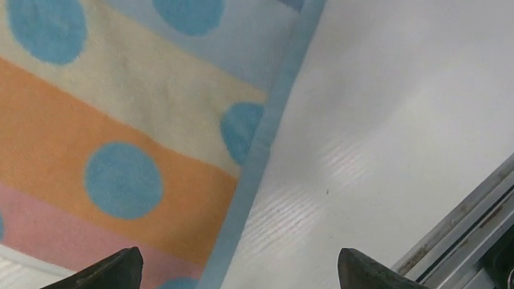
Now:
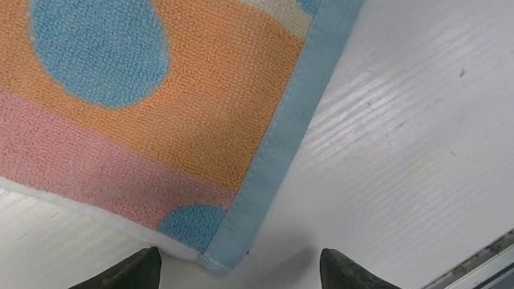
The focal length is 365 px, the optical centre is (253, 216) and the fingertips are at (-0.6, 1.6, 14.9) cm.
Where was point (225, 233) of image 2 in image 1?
out of view
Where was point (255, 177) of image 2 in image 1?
[214, 257]
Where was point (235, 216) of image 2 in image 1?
[204, 283]
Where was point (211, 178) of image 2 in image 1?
[188, 260]
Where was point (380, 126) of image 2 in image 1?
[286, 223]
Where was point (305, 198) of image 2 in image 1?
[246, 270]
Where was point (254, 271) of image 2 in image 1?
out of view
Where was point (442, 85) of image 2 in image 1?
[317, 200]
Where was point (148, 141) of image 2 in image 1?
[150, 239]
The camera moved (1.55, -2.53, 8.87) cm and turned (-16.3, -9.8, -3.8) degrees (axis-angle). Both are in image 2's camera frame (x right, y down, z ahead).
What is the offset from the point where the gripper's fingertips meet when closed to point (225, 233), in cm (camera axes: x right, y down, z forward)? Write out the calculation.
In image 1: out of view, so can't triangulate
Estimated depth ≈ 15.0 cm
Right of the camera = (x − centre x) × depth / focal length = (225 − 253) × 15.0 / 365 = -1.2 cm
Down from the camera = (y − centre y) × depth / focal length = (233 − 216) × 15.0 / 365 = 0.7 cm
Offset = (right, down, depth) − fingertips = (-1.2, 0.7, 15.0) − (-0.6, 1.6, 14.9) = (-0.6, -0.9, 0.1) cm
Between the fingers? maybe
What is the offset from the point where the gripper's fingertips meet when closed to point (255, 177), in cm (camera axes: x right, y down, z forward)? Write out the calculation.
In image 1: (214, 257)
Lens distortion: small
With the camera's turn undone = (214, 257) rotated by (16.3, 9.8, 3.8) degrees = (278, 152)
Shift in y = 152 − 177 = -25 px
Pixels from centre = 152 − 216 = -64 px
Depth = (focal length × move down − pixels from centre × move ahead) / shift = (365 × (-2.53) − (-64) × 8.87) / (-25) = (-923.45 − (-567.68)) / (-25) = -355.77 / (-25) = 14.2 cm
Right of the camera = (x − centre x) × depth / focal length = (255 − 253) × 14.2 / 365 = 0.1 cm
Down from the camera = (y − centre y) × depth / focal length = (177 − 216) × 14.2 / 365 = -1.5 cm
Offset = (right, down, depth) − fingertips = (0.1, -1.5, 14.2) − (-0.6, 1.6, 14.9) = (0.7, -3.1, -0.7) cm
Between the fingers? no
